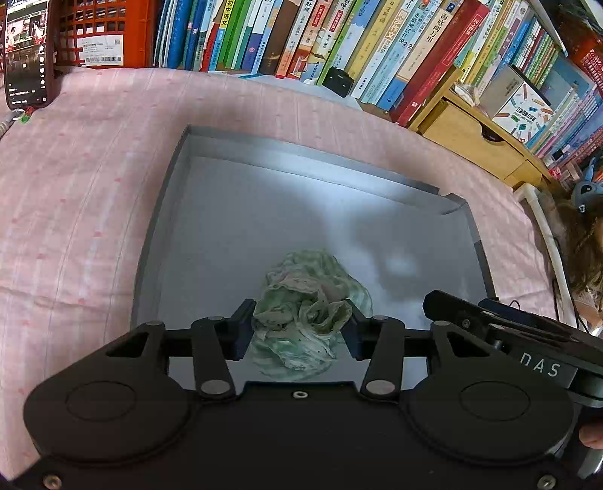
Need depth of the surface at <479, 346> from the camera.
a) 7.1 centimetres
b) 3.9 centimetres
a) 7.1 centimetres
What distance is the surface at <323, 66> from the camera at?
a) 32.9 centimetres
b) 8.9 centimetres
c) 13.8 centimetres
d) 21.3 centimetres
a) 32.9 centimetres
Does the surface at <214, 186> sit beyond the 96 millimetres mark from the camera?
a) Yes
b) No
a) Yes
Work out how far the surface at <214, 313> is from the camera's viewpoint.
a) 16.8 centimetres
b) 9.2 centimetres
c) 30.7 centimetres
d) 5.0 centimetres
a) 16.8 centimetres
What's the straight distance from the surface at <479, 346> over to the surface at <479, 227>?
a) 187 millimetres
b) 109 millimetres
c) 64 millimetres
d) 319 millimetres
d) 319 millimetres
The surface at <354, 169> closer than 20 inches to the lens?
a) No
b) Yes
b) Yes
